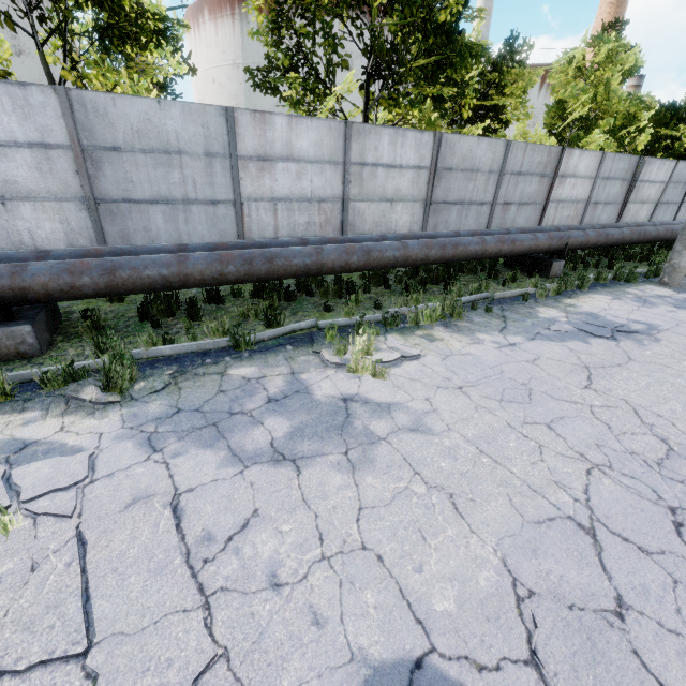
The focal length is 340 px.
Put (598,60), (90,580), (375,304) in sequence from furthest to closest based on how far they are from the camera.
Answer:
(598,60) > (375,304) > (90,580)

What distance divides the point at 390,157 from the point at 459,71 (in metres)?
3.97

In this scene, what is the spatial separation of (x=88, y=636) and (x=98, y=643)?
0.39 feet

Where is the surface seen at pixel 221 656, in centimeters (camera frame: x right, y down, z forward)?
(-71, 184, 201)

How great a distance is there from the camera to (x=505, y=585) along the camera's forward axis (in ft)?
7.96

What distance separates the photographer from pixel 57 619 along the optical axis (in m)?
2.12

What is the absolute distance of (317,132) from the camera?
8.37m

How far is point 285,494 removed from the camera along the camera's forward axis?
3037 millimetres

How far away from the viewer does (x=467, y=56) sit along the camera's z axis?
30.7 feet

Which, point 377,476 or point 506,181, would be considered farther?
point 506,181

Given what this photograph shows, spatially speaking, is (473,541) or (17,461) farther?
(17,461)

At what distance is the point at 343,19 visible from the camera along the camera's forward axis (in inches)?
409

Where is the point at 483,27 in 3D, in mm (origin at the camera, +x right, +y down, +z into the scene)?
(29151, -65285, 70938)

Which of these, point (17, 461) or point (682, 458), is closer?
point (17, 461)

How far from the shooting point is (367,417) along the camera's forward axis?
4.05 meters

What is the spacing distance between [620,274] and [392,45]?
9318 mm

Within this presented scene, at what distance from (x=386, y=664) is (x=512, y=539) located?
1.36 meters

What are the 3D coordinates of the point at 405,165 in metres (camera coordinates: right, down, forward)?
(1.80, -5.08, 9.83)

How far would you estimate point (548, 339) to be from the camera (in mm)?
6270

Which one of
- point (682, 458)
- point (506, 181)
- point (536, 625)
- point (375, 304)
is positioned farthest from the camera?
point (506, 181)

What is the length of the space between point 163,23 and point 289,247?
8883 millimetres

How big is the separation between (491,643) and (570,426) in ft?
9.07

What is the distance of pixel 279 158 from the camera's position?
8.20 m
